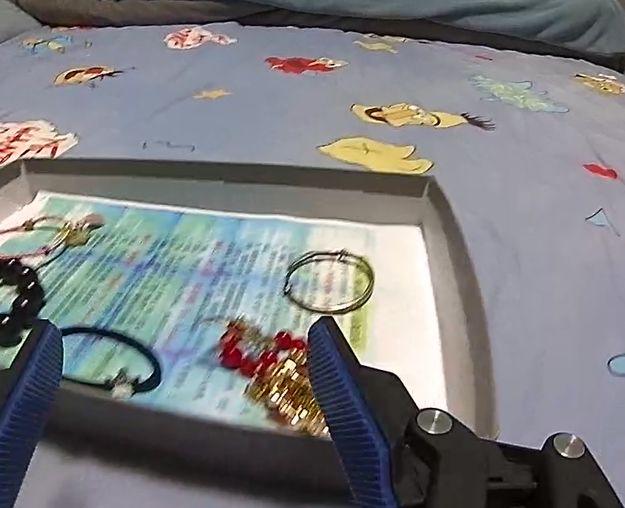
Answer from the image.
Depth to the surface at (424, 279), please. Looking through the camera, the surface at (424, 279) is about 0.256 m away.
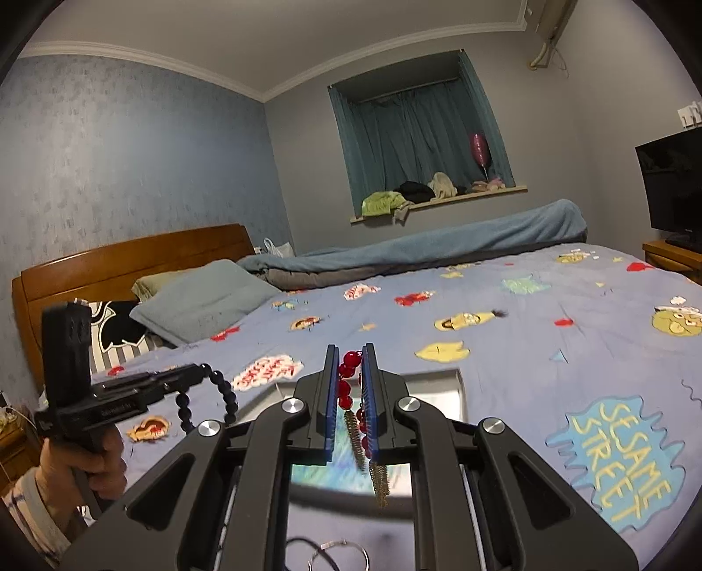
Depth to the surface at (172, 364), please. Looking through the camera, the surface at (172, 364) is about 0.663 m away.
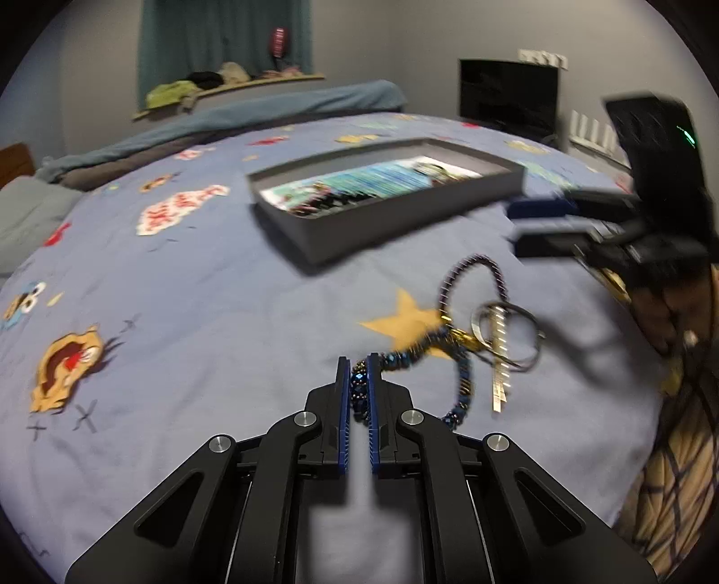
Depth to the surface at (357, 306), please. Looking through the camera, the surface at (357, 306) is about 0.159 m away.
